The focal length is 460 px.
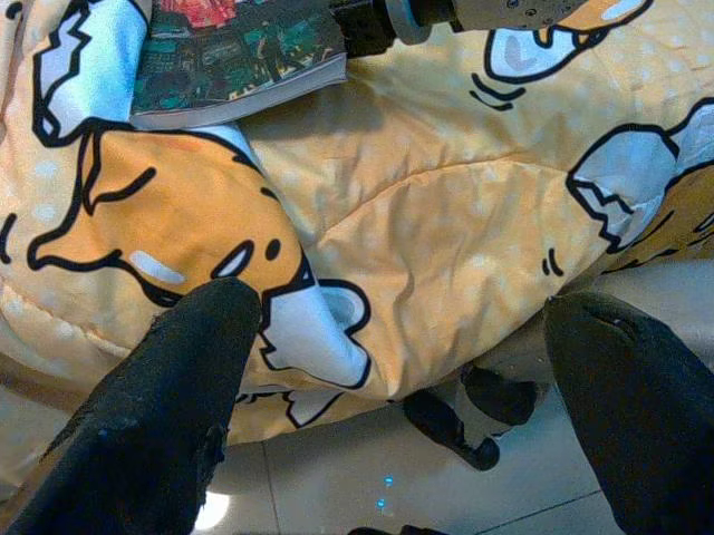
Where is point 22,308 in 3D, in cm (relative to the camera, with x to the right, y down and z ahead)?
(-19.5, 2.1, 26.2)

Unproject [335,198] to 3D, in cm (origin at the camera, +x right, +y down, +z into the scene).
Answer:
(-1.9, -5.0, 32.0)

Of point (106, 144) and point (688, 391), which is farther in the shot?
point (106, 144)

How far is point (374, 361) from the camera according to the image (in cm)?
33.7

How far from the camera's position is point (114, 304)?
10.69 inches

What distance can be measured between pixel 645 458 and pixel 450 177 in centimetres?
29.3

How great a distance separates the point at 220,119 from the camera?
0.941 ft

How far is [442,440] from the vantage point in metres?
0.782

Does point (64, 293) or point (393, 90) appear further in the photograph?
point (393, 90)

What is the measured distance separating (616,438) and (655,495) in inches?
0.40

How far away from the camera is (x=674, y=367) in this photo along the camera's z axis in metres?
0.071

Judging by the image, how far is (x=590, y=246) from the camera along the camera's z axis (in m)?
0.391

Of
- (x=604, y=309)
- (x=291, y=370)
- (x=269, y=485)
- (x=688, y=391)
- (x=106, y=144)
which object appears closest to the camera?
(x=688, y=391)

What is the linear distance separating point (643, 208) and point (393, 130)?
235 millimetres

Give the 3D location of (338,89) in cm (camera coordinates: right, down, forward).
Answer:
(-1.7, -13.1, 33.0)

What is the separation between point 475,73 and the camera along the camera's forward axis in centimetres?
35.8

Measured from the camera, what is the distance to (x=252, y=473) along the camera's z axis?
0.760 m

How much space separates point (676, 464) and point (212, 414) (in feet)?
0.232

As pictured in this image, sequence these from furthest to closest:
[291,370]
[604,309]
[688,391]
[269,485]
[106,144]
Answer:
[269,485] > [291,370] > [106,144] > [604,309] > [688,391]

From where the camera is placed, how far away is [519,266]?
15.00 inches

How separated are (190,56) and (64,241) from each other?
5.71 inches

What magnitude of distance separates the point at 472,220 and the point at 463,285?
54 millimetres
